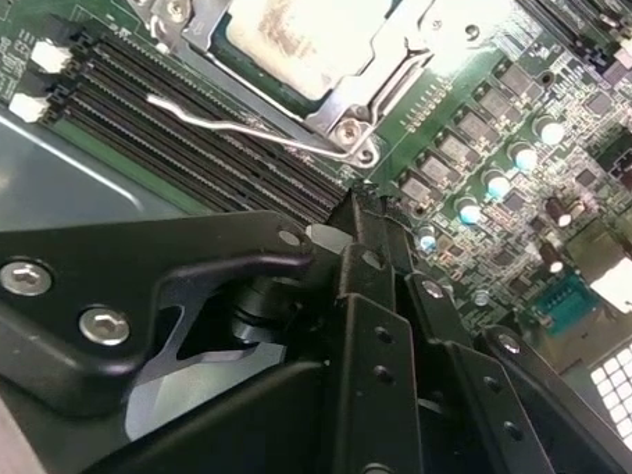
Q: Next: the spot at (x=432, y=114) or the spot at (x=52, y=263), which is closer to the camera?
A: the spot at (x=52, y=263)
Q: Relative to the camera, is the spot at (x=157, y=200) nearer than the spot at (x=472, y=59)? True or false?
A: false
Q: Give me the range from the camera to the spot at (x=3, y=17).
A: 18.7 cm
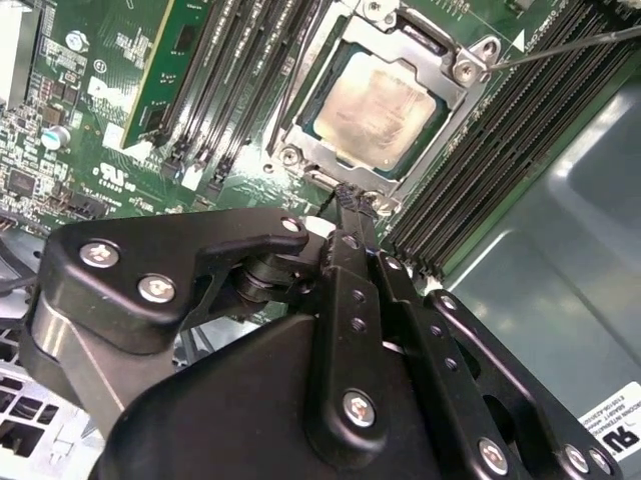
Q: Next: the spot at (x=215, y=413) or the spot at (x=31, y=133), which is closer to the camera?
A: the spot at (x=215, y=413)
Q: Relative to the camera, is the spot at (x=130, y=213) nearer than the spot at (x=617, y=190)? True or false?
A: false
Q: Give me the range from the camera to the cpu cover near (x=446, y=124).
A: 17.7 cm
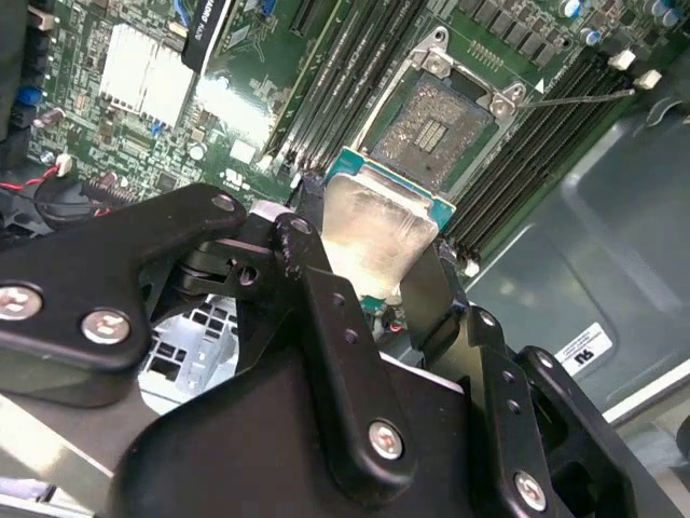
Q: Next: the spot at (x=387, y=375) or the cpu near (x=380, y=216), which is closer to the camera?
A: the spot at (x=387, y=375)
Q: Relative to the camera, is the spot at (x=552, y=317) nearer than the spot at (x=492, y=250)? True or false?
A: true
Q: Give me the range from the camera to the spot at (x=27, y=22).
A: 21.9 cm
